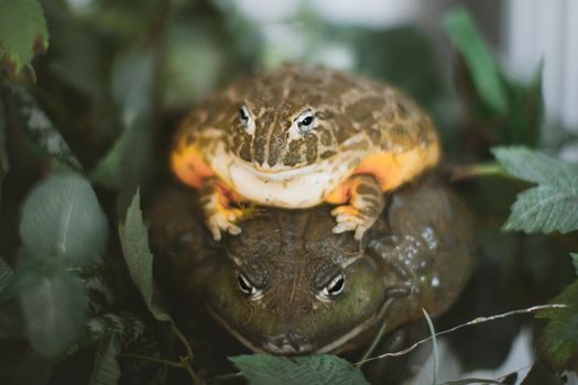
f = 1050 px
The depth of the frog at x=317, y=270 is 51.6cm.
